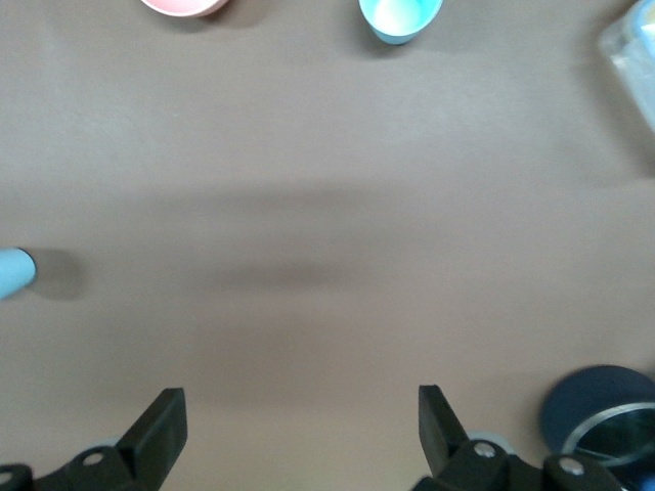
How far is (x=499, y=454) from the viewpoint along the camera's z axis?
0.102 m

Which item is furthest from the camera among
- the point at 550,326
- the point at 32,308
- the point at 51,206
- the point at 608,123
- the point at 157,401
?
the point at 32,308

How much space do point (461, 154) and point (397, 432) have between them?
0.396 m

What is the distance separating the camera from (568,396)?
489 mm

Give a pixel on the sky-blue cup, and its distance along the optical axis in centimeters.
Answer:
(399, 15), 43.2 centimeters

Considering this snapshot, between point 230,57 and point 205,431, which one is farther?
point 205,431

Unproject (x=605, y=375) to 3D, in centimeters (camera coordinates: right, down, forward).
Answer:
(34.3, 16.1, 48.9)

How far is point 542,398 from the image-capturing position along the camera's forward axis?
529 millimetres

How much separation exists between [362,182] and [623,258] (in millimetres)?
327

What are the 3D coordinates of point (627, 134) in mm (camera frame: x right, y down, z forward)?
(333, -126, 438)

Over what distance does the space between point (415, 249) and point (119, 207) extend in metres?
0.401

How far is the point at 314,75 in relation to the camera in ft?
1.522

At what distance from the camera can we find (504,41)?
1.413 ft

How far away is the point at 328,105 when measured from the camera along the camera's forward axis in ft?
1.544

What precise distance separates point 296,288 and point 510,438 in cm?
36.7

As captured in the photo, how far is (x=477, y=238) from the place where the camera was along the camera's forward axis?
1.601 feet

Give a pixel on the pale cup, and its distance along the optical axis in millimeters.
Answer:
[11, 272], 531 millimeters

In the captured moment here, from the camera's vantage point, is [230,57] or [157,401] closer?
[157,401]

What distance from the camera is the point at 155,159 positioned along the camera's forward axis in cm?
51.4
